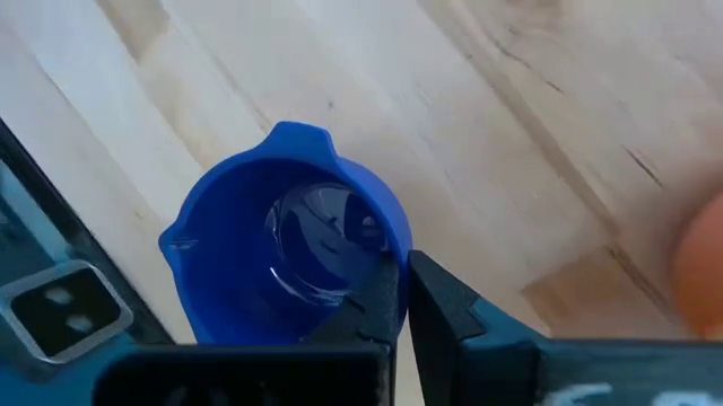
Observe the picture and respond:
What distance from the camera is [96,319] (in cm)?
19.7

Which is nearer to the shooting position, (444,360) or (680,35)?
(444,360)

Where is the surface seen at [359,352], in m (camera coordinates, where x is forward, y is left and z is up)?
(0.034, 0.001, -0.014)

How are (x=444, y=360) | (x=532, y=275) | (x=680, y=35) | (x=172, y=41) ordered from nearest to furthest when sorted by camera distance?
(x=444, y=360) → (x=680, y=35) → (x=532, y=275) → (x=172, y=41)

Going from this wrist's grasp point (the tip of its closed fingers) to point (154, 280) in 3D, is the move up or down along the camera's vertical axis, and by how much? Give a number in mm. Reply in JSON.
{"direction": "down", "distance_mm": 27}

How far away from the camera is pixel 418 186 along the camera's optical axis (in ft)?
0.505

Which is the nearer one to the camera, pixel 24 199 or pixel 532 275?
pixel 532 275

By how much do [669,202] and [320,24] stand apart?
0.484ft

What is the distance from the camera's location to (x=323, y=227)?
0.145m

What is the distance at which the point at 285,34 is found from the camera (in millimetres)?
155

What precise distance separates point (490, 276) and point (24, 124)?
27.7cm

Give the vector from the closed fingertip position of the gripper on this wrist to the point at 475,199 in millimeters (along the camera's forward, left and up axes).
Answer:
(39, -33, 21)

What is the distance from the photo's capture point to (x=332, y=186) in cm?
14.1

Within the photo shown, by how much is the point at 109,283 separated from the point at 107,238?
1.08 inches

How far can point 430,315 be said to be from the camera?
2.93 inches

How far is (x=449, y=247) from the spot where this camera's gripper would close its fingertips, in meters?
0.053

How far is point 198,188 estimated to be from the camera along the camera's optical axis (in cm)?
11.4

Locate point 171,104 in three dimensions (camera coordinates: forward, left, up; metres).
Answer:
(0.182, 0.099, 0.050)

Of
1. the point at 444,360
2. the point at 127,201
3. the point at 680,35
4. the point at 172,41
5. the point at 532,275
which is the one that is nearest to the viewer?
the point at 444,360

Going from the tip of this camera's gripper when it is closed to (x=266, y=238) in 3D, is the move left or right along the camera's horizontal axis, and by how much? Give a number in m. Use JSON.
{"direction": "left", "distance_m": 0.051}

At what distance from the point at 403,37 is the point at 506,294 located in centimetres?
11.3

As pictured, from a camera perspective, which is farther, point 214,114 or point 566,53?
point 214,114

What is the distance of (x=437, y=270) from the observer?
90mm

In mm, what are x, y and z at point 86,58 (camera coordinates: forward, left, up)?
(191, 149, 77)

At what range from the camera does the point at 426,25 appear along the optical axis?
13.8cm

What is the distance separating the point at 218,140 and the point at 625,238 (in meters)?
0.180

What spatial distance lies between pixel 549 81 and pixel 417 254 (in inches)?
3.24
